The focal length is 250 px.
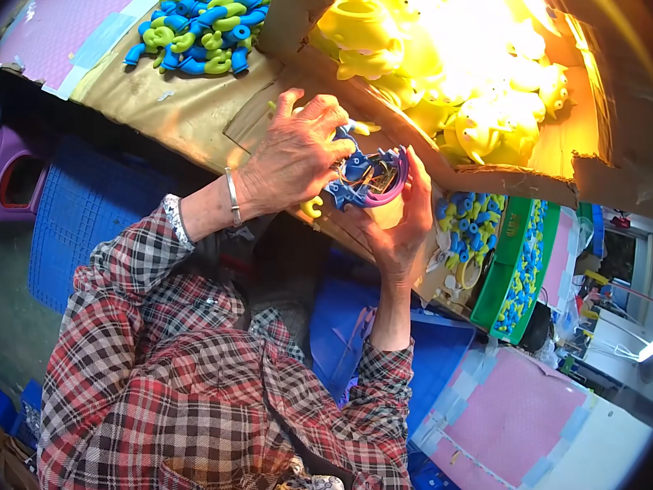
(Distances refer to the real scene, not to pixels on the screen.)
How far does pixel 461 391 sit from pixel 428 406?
0.526ft

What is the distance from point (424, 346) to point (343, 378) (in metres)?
0.45

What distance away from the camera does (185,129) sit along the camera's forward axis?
253 millimetres

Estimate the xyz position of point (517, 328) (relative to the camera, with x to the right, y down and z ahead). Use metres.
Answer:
(0.688, 0.287, 0.663)

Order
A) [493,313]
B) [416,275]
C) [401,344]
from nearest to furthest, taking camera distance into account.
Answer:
[401,344], [416,275], [493,313]

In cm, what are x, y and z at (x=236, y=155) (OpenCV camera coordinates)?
(-11.4, -11.5, 29.1)

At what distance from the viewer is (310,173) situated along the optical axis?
0.23 meters

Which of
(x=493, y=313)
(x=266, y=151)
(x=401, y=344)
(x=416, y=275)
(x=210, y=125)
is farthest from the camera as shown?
(x=493, y=313)

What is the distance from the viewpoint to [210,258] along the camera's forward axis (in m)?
0.48

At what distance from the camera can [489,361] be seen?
72.1 centimetres

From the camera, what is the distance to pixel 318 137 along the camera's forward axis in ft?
0.73

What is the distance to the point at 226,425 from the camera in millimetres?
147

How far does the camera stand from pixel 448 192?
468 mm

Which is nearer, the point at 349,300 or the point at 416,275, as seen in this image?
the point at 416,275

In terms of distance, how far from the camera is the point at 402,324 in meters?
0.34

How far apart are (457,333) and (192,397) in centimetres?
88.3

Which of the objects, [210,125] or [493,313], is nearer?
[210,125]

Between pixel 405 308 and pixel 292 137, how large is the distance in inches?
10.63

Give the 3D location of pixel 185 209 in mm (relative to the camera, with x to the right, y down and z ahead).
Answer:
(-139, -37, 220)

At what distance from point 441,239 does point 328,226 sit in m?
0.25

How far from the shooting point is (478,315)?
0.55 meters

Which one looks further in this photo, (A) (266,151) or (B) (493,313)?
(B) (493,313)

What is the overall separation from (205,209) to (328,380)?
500 mm
